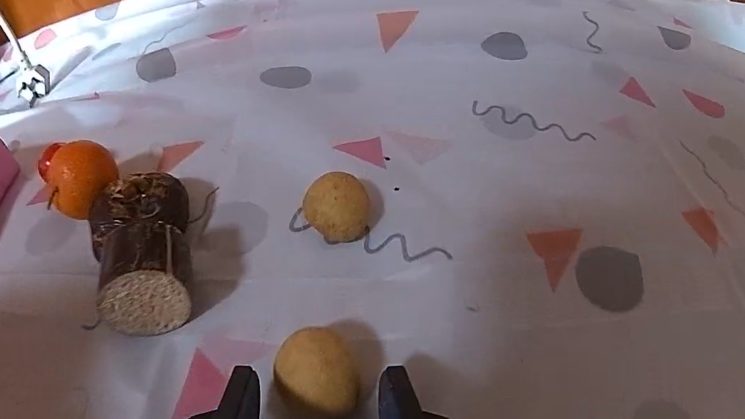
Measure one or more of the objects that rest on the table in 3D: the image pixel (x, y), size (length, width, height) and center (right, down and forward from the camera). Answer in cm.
brown cut vegetable: [145, 280], [3.4, 2.8, 3.1], [-7.9, 2.5, 14.0] cm

